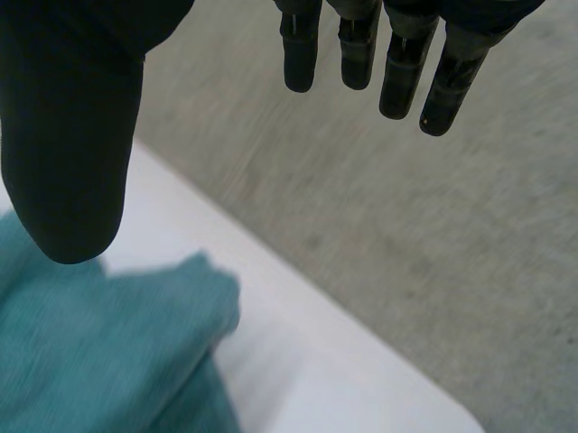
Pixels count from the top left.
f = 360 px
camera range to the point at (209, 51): 72.8 cm
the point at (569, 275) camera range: 55.6 cm
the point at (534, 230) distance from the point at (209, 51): 68.2 cm
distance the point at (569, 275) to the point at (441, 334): 22.2 cm
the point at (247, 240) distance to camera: 71.3 cm
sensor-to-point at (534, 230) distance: 56.5 cm
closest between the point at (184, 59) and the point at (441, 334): the point at (441, 334)
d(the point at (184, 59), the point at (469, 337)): 77.7 cm
